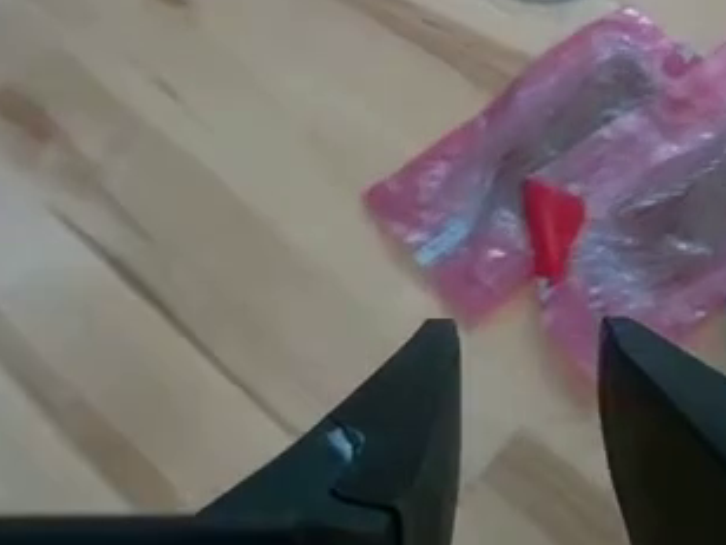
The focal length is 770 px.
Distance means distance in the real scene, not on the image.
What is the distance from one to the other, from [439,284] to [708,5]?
0.433 feet

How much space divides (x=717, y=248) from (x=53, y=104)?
0.231 metres

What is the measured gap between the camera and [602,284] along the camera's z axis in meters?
0.211

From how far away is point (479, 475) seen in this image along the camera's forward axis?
0.691 ft

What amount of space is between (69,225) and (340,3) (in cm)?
11.9

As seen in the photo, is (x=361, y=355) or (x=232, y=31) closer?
(x=361, y=355)

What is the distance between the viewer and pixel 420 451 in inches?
2.64

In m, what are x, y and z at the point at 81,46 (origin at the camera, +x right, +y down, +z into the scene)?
(-0.101, -0.083, 0.293)

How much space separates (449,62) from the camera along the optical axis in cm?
25.6

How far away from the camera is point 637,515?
8.7 centimetres

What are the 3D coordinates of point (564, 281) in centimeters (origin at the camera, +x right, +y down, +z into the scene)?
(5.8, 0.3, 21.4)

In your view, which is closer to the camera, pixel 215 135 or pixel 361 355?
pixel 361 355

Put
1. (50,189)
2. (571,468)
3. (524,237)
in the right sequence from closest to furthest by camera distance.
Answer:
(571,468)
(524,237)
(50,189)

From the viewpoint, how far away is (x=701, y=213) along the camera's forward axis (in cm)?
21.1

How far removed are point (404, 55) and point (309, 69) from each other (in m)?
0.033

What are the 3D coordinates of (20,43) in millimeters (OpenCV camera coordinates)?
(-125, -85, 299)

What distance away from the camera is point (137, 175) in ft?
0.879

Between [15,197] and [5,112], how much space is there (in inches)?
1.40

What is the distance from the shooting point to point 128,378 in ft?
0.802

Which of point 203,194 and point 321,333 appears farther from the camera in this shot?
point 203,194

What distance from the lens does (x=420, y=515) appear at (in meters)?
0.065

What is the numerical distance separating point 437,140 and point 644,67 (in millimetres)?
71

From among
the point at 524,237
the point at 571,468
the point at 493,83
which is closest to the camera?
the point at 571,468
